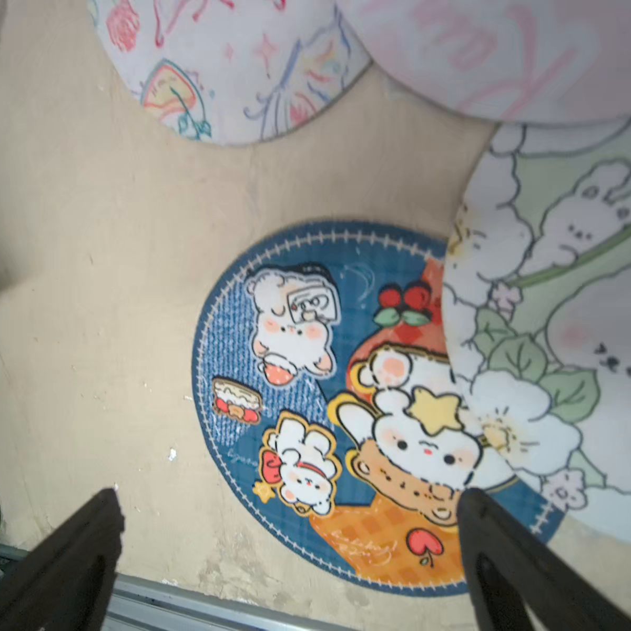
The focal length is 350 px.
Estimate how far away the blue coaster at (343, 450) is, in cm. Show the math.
Actual size ~ 18.2 cm
Opposite edges: (278, 234), (434, 595)
Size in pixels = sqrt((434 - 278)**2 + (595 - 234)**2) = 393 px
Distance = focal length * actual size / size in pixels = 350 * 18.2 / 393 = 16.2 cm
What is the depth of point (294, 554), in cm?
21.3
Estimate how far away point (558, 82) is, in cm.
10.8
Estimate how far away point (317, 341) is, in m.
0.168
